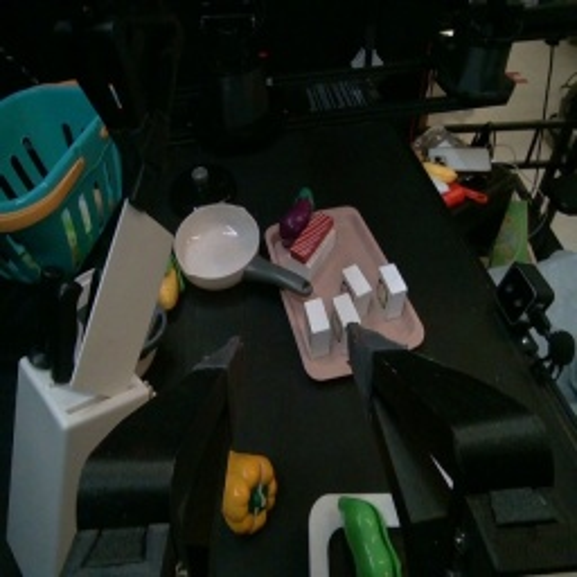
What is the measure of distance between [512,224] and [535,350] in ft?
3.14

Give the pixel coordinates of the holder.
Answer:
[68, 440]

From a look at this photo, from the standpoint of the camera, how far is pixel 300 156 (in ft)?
2.19

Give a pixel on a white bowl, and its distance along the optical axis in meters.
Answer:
(222,246), 0.521 meters

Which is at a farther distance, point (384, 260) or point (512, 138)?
point (512, 138)

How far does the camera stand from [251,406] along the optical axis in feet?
1.26

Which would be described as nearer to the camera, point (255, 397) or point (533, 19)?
point (255, 397)

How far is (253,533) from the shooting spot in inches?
12.43

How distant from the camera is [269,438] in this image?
364 mm

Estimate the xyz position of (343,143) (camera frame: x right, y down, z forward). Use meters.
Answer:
(0.106, -0.216, 0.687)

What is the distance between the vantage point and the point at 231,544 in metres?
0.31

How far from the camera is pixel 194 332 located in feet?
1.45

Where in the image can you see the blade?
(127,296)

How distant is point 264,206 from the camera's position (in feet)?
1.93

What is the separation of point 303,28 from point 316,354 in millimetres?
674

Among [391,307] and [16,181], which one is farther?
[16,181]

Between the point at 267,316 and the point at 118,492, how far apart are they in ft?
1.26

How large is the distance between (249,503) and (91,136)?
415mm

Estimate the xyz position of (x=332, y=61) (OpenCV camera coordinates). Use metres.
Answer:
(0.108, -0.431, 0.879)

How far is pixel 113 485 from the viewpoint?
6.9cm
